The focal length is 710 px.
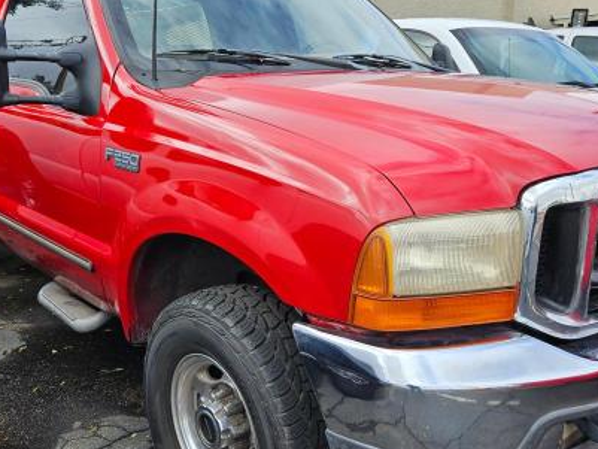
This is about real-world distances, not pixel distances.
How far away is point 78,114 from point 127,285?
692 mm

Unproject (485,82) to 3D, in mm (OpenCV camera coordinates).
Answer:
(707, -538, 2714)

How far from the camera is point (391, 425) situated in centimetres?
164

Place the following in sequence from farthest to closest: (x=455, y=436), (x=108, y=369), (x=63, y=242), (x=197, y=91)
(x=108, y=369) → (x=63, y=242) → (x=197, y=91) → (x=455, y=436)

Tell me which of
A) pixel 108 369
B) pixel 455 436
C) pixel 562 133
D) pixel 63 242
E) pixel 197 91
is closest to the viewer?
pixel 455 436

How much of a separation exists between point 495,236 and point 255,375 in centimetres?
71

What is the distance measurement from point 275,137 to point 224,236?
1.00 feet

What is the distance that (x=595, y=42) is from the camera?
739 cm

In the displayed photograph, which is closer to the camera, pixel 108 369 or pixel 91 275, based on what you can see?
pixel 91 275

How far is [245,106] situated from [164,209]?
40cm

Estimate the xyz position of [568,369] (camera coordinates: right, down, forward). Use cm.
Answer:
(63, 34, 166)

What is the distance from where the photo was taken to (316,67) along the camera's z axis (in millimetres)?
2800

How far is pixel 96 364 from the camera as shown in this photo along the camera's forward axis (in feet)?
11.6

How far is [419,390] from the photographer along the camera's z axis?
5.21 ft

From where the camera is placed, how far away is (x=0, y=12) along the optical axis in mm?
3551

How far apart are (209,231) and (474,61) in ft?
13.9

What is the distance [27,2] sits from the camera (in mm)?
3370

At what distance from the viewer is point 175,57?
2619 millimetres

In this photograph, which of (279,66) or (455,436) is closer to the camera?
(455,436)

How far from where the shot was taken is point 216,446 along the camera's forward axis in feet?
7.07

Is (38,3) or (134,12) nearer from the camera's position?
(134,12)

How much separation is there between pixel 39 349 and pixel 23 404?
0.63 meters

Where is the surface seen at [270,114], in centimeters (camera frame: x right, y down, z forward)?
(-8, -32, 209)
